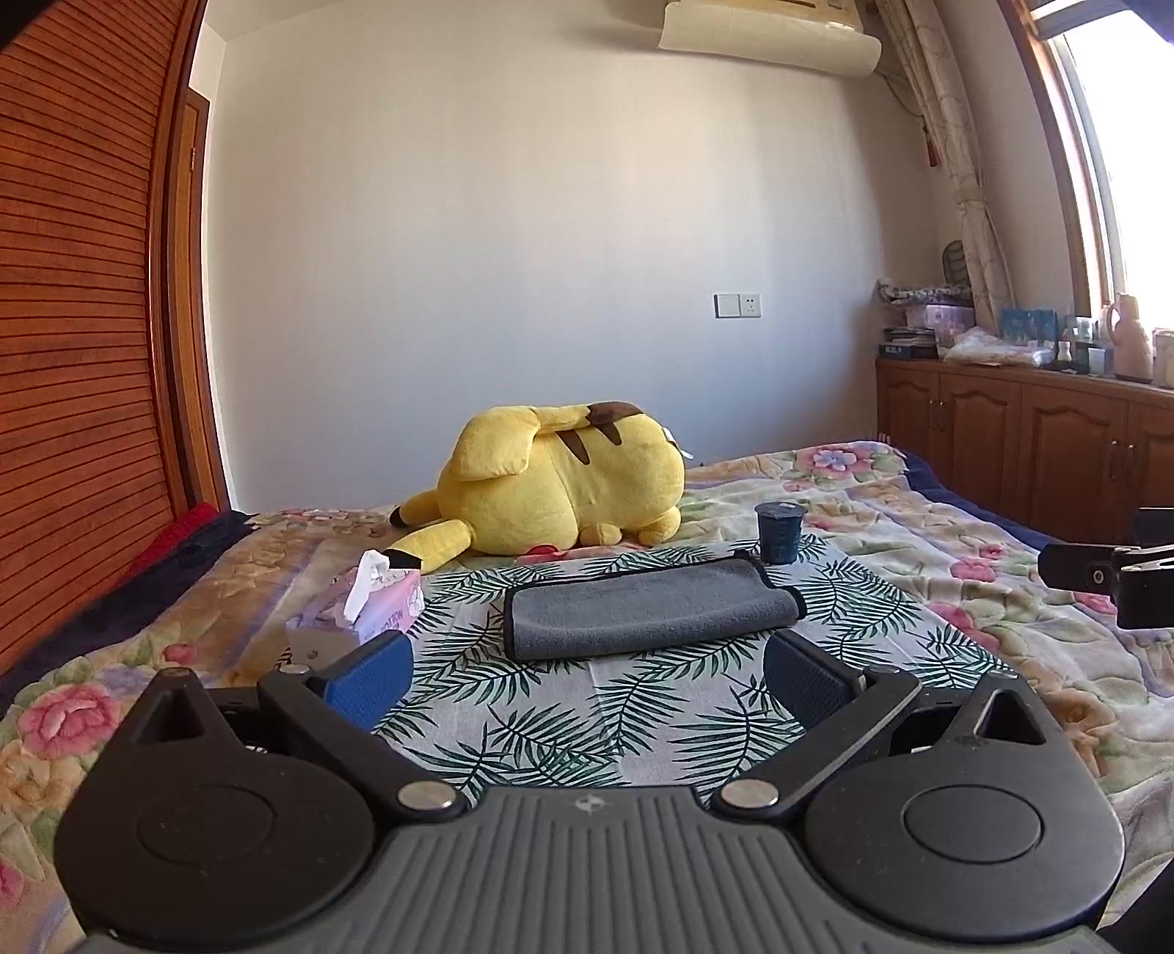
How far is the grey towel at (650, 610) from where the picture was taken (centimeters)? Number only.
54.8

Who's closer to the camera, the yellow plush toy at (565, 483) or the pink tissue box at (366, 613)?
pink tissue box

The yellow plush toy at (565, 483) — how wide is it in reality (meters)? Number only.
0.225

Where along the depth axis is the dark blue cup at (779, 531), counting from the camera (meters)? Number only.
0.652

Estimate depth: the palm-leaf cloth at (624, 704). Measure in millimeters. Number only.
414

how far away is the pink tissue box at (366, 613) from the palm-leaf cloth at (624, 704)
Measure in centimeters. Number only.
25.4

